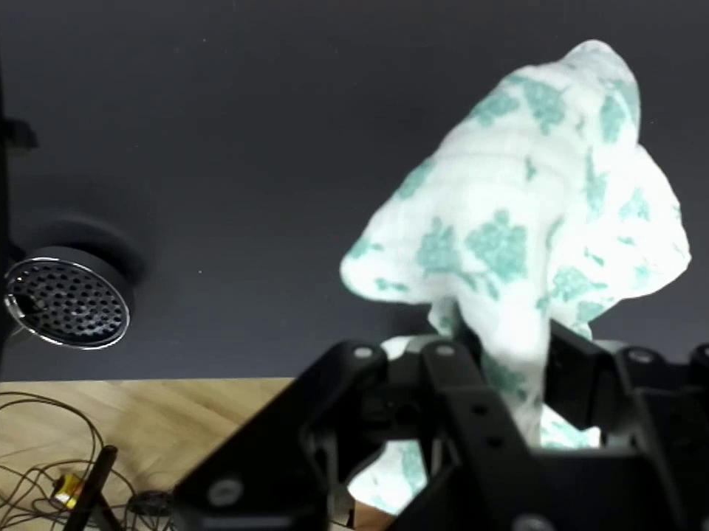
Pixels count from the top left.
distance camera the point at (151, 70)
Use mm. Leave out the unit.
354
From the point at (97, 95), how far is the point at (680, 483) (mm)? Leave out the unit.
386
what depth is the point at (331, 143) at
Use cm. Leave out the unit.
37.8
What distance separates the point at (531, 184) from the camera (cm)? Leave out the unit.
13.7
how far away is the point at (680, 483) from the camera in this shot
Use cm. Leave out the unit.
7.4
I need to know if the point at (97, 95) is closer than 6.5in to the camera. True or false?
False
